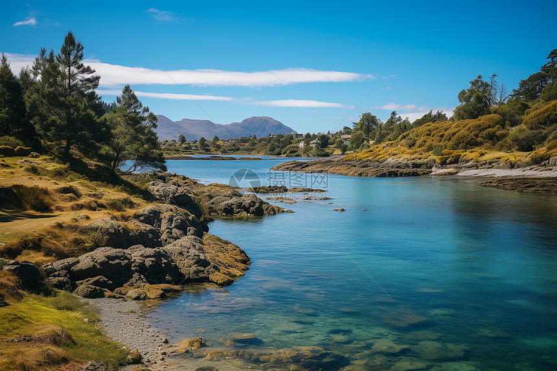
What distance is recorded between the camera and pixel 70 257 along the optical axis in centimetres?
1460

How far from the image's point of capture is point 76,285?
519 inches

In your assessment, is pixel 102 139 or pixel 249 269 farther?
pixel 102 139

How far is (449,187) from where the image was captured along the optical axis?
55062 millimetres

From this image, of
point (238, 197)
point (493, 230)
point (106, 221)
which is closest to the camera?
point (106, 221)

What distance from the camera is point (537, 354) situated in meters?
10.8

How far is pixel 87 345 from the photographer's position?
9.08 m

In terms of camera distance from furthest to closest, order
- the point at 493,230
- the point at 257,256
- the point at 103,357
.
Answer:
the point at 493,230
the point at 257,256
the point at 103,357

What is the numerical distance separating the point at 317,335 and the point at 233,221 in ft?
76.5

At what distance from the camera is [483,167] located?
66188 millimetres

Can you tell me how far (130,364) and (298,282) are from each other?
9720mm

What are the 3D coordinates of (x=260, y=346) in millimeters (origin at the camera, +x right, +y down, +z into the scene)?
(-569, 5128, 10633)

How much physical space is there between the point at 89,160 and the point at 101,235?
20620 mm

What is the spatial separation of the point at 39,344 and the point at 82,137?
26717mm

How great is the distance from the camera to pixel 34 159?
92.8 ft

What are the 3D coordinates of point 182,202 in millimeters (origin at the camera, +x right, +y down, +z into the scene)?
(-9192, 1609, 31828)

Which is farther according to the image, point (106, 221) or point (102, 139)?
point (102, 139)

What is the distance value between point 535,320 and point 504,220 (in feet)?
68.1

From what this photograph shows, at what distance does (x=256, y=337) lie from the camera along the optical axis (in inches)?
444

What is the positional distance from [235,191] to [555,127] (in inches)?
2239

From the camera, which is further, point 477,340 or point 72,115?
point 72,115

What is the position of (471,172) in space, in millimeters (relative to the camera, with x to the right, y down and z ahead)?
(38872, -2613, 67188)

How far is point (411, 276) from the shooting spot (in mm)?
18266
